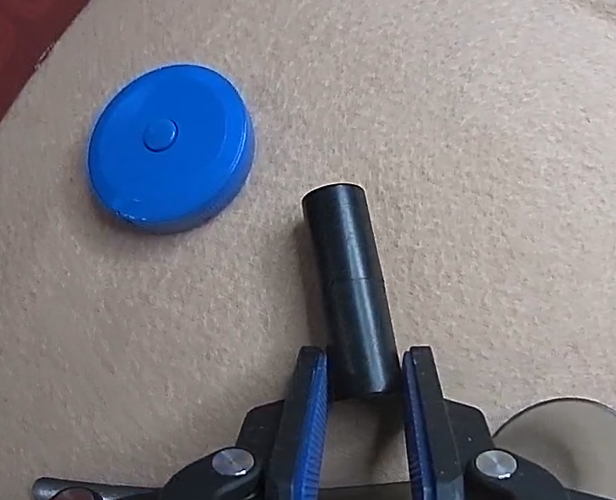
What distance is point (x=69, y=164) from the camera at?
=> 0.159 meters
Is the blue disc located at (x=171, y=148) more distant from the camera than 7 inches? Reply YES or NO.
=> NO
